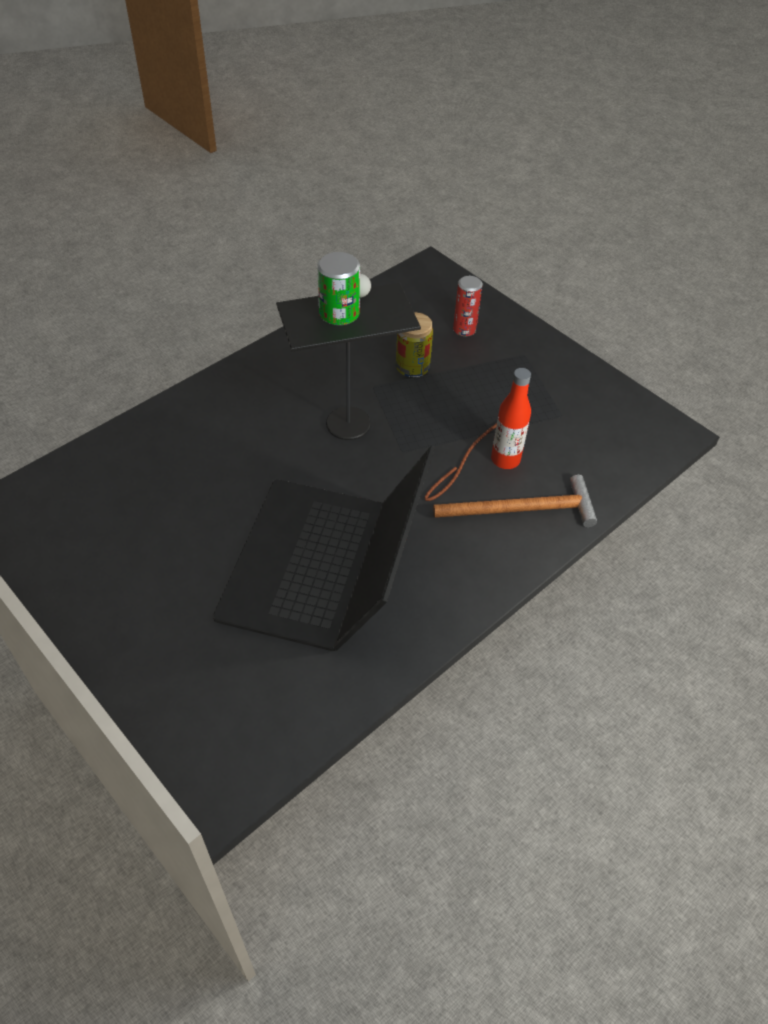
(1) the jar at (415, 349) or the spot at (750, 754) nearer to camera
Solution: jar at (415, 349)
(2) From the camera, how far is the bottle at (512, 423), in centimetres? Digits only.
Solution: 170
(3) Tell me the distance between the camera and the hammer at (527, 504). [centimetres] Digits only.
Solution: 172
